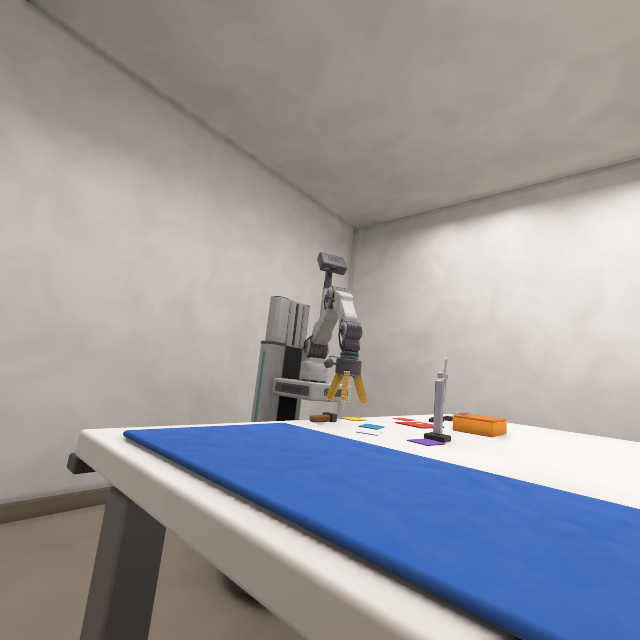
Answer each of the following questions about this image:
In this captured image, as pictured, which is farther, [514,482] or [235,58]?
[235,58]

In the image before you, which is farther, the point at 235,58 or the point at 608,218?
the point at 608,218

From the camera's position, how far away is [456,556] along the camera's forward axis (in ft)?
0.891

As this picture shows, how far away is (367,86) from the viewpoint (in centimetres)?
211.5

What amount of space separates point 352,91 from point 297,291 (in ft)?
5.692

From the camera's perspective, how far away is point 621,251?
95.93 inches

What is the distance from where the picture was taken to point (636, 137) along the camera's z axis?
2.293 m

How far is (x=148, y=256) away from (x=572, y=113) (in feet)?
9.617

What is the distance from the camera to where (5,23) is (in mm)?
1741

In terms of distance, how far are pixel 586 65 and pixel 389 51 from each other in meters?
1.084

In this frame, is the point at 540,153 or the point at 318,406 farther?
the point at 318,406

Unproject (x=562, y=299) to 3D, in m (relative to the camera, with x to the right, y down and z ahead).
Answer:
(1.895, -0.160, 2.610)

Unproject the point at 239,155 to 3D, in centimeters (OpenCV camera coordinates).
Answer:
(-68.8, -140.5, 285.3)

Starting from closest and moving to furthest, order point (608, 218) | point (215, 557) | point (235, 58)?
1. point (215, 557)
2. point (235, 58)
3. point (608, 218)

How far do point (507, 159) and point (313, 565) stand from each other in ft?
10.357

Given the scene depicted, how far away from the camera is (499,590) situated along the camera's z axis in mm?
230

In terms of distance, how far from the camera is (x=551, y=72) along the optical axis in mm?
1901

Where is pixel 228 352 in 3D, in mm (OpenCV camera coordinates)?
(-742, 264, 2710)

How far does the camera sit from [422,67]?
1.952m

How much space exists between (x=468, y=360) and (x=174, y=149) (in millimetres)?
2911

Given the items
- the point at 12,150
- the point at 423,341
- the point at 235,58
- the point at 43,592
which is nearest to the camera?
the point at 43,592

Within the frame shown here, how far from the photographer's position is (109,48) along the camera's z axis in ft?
6.689

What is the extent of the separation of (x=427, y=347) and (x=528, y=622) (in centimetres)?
316.9
